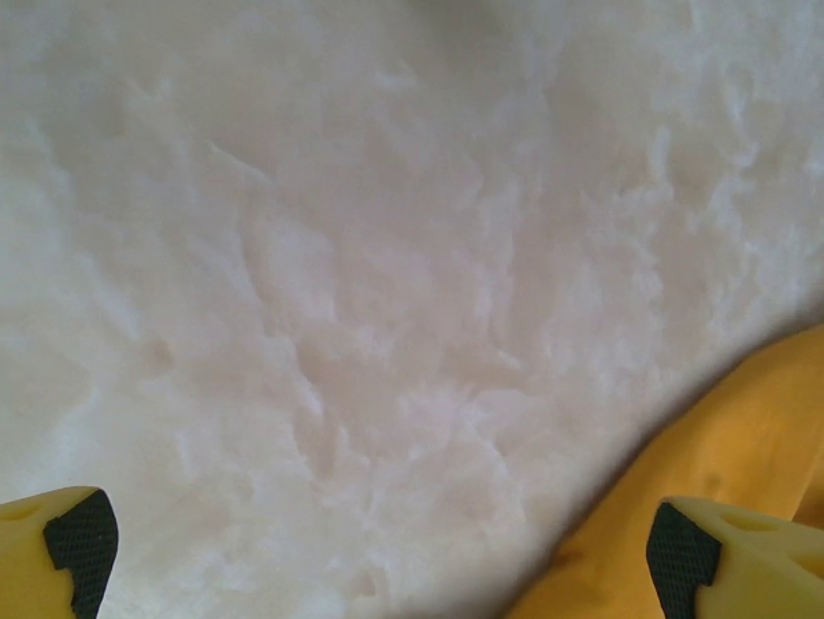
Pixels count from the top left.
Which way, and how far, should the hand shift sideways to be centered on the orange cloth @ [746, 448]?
right 181 mm
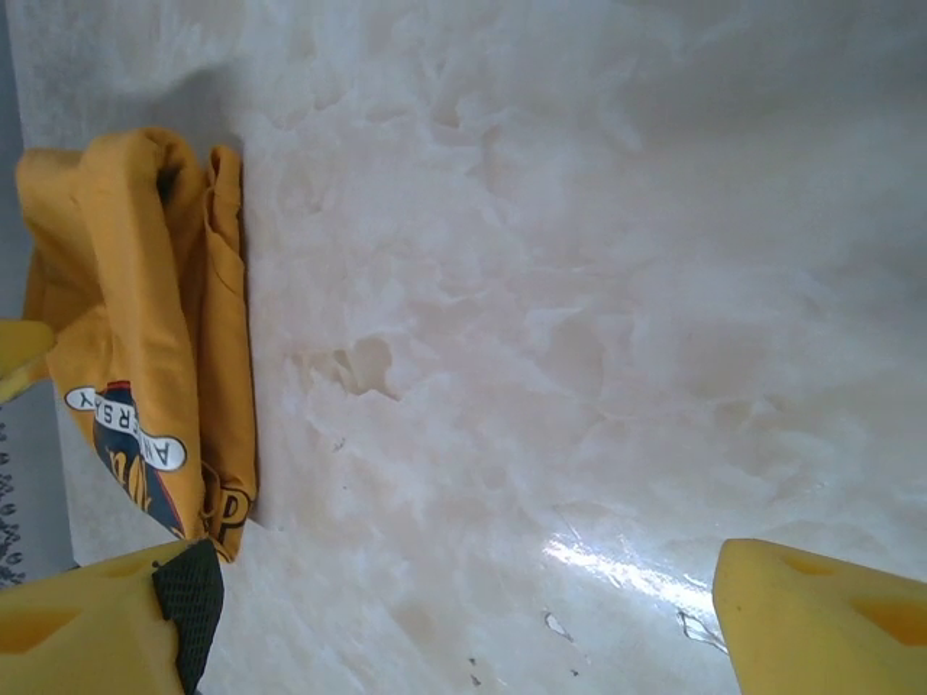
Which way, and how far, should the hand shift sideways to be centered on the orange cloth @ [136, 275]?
left 158 mm
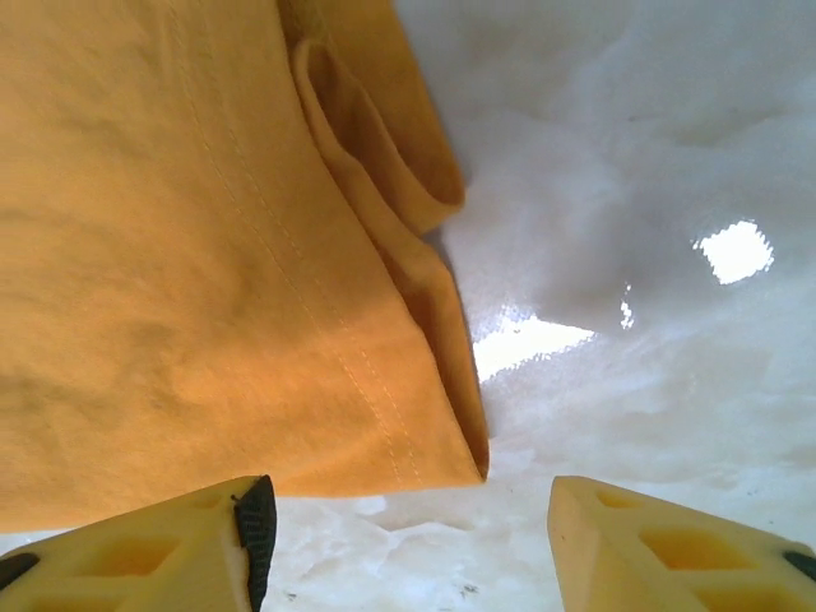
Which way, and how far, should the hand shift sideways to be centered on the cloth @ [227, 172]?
left 44 mm
